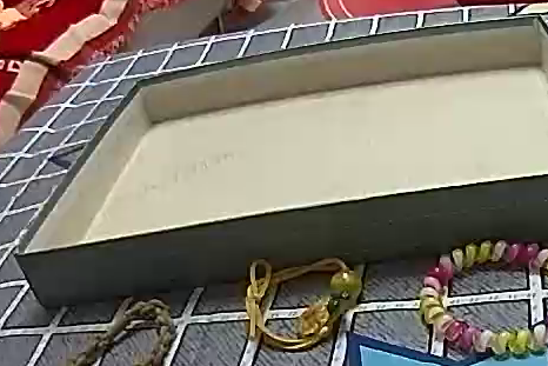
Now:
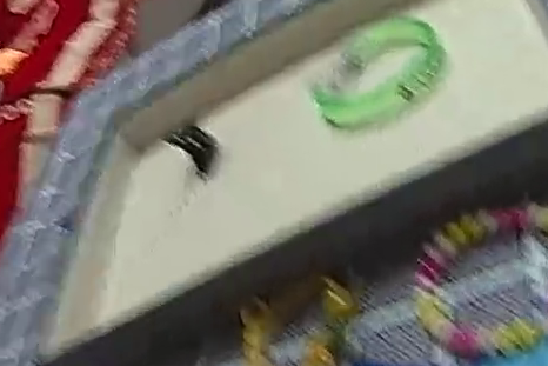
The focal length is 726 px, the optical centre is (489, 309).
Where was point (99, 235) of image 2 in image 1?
[101, 171]
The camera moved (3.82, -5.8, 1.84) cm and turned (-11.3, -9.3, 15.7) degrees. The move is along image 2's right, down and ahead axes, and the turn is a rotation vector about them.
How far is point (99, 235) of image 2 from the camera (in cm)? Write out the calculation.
In image 1: (101, 171)
Lens distortion: too large to triangulate
Depth by eye ≈ 39.3 cm
